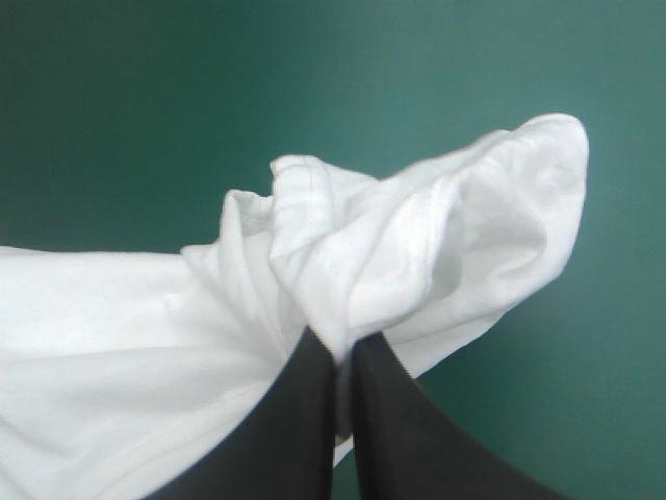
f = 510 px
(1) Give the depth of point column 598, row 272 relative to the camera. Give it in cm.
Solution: Estimated at 20.3 centimeters.
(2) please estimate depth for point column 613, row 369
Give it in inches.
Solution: Roughly 7.8 inches from the viewpoint.
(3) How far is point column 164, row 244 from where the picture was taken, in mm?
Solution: Around 238 millimeters.
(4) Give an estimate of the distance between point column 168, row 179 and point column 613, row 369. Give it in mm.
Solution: Just about 204 millimeters.
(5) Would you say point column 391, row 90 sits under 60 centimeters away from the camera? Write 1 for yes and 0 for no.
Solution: 1
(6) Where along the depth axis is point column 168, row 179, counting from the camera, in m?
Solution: Roughly 0.243 meters from the viewpoint.
